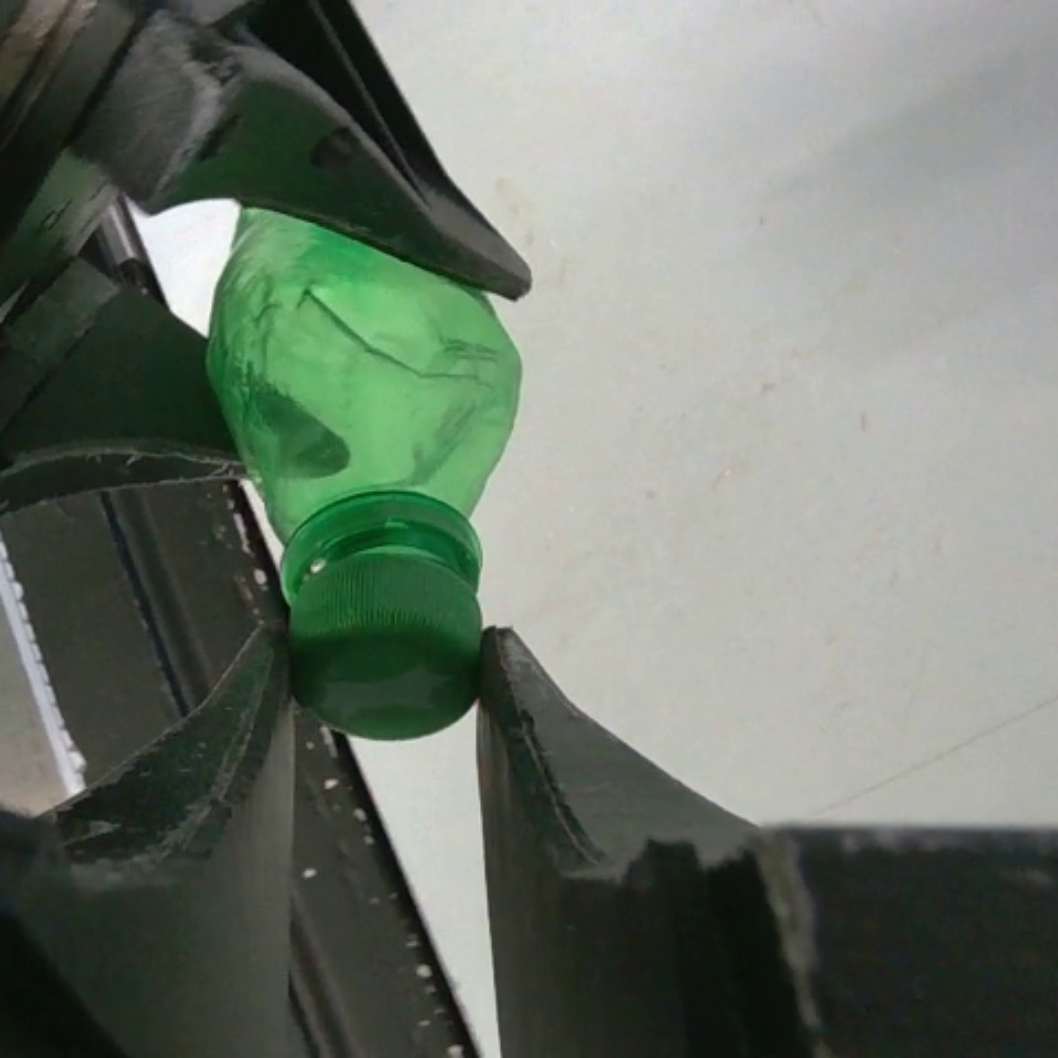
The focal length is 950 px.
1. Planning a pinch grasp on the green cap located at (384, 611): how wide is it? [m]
0.026 m
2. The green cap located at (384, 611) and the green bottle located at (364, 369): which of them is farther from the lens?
The green bottle
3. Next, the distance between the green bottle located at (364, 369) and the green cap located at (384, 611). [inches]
2.0 in
